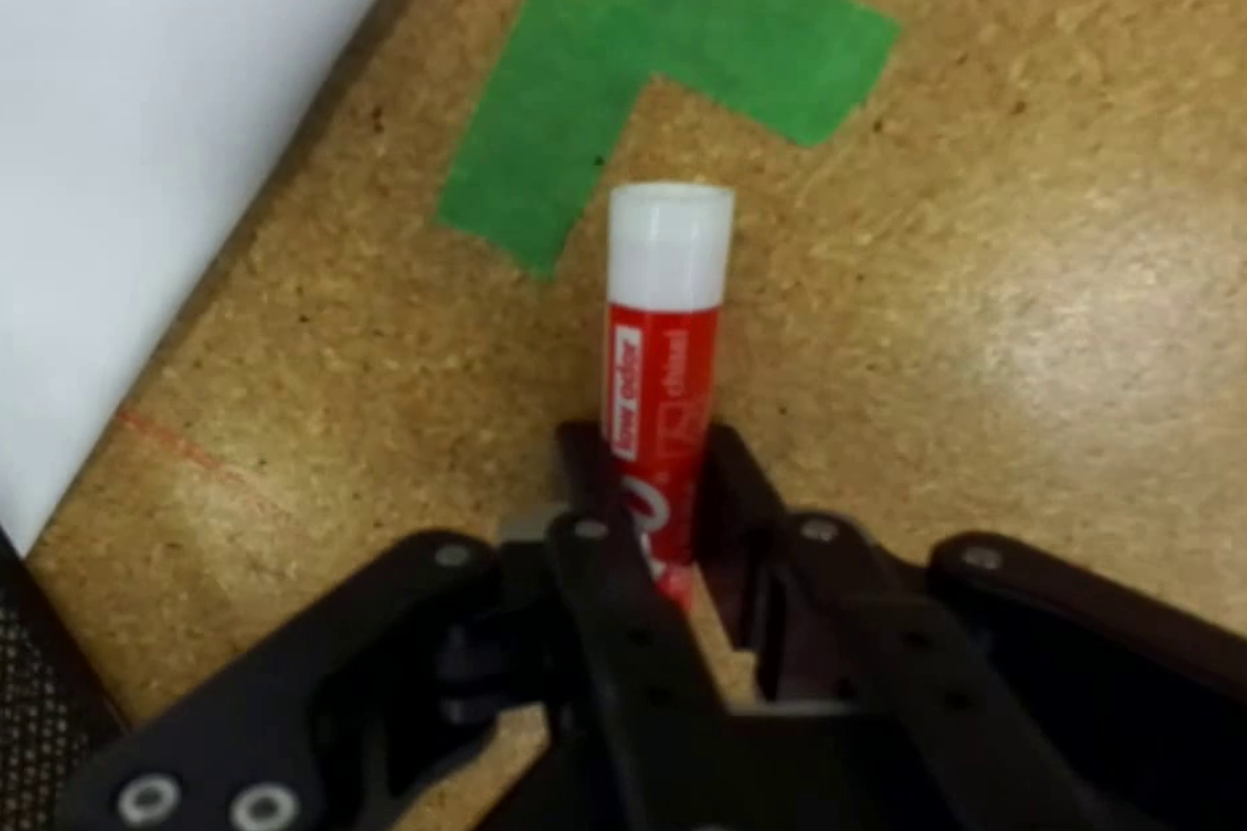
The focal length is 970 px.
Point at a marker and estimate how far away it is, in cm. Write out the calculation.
Position in the image: (665, 375)
Endpoints: (604, 390), (709, 398)
Span in the image = sqrt((709 - 604)^2 + (398 - 390)^2) = 105 px
Physical span: about 1.6 cm
Distance from the camera = focal length * physical span / span in the image = 970 * 1.6 / 105 = 14.8 cm
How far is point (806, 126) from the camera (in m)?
0.15
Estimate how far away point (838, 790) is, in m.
0.09
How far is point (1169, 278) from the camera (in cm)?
15.4
